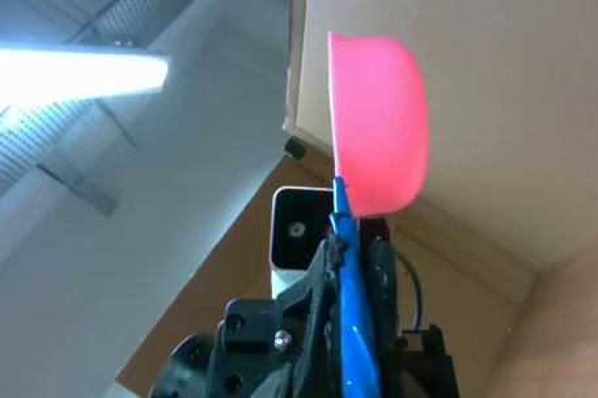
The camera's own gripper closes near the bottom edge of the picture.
Question: Lateral shift needed to align the end effector with the pink scoop? Give it in meters.
Answer: Right 0.012 m.

Question: How far in front of the end effector tip, along its axis, is the pink scoop? Give it in meters.
Answer: Approx. 0.074 m.

